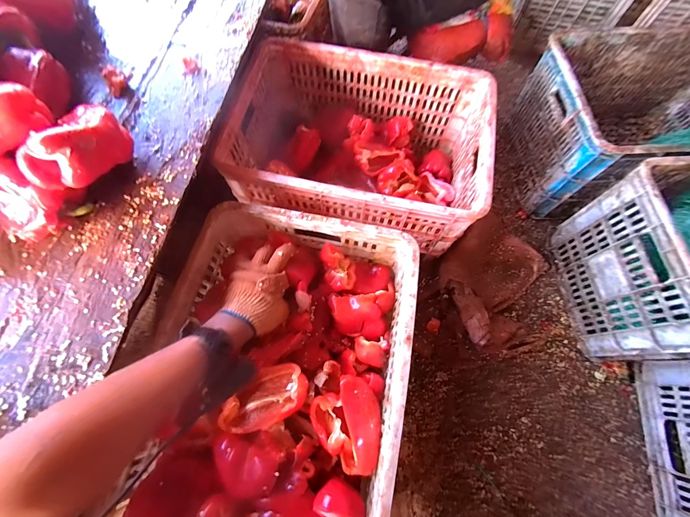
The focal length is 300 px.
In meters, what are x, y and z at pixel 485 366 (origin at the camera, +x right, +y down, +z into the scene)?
(0.324, 0.248, 0.688)

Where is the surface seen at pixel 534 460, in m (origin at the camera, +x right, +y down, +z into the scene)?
(0.392, 0.419, 0.621)

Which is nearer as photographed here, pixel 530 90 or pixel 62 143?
pixel 62 143

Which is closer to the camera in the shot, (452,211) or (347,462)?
(347,462)

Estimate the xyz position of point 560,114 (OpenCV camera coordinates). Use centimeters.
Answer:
(49.5, -33.1, 68.9)

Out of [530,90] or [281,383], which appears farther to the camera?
[530,90]

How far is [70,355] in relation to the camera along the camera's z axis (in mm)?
352

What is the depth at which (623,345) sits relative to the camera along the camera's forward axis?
0.609 m

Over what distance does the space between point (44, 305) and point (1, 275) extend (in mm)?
73

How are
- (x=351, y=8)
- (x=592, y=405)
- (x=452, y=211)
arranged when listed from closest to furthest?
(x=452, y=211)
(x=351, y=8)
(x=592, y=405)

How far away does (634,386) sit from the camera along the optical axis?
2.236 feet

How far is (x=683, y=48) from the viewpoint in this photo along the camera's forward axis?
0.751m

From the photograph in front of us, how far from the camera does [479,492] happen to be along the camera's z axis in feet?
1.988

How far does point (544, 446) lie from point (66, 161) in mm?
939

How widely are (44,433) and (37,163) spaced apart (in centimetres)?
27.7

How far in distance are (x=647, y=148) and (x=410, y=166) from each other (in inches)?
17.98

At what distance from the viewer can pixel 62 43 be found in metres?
0.508

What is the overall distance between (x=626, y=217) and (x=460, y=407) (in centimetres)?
50.8

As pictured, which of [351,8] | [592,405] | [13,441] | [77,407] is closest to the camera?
[13,441]

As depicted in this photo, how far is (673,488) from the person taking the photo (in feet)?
1.916

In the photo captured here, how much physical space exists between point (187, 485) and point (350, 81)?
2.650ft

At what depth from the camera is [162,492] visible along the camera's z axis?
0.405 meters

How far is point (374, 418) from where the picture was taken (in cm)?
44.2
